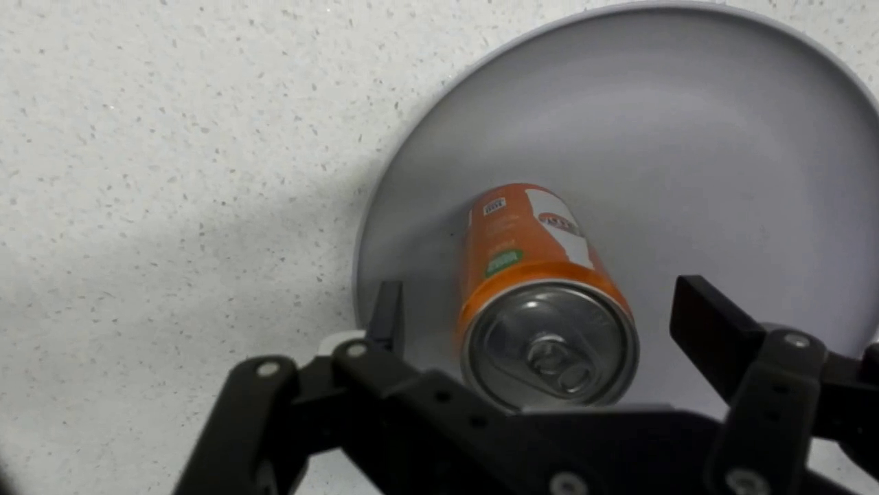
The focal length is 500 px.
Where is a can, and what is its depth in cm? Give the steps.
Location: (544, 334)
Opposite edges: (464, 300), (618, 290)
Span in pixels = sqrt((618 - 464)^2 + (300 - 290)^2) = 154 px
Physical span: about 4.6 cm
Depth = focal length * physical span / span in pixels = 500 * 4.6 / 154 = 14.9 cm
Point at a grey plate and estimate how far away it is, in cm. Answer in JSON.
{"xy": [667, 108], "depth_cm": 22.5}
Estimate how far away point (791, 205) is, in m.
0.240
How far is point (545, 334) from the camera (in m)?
0.150
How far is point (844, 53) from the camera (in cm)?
21.8
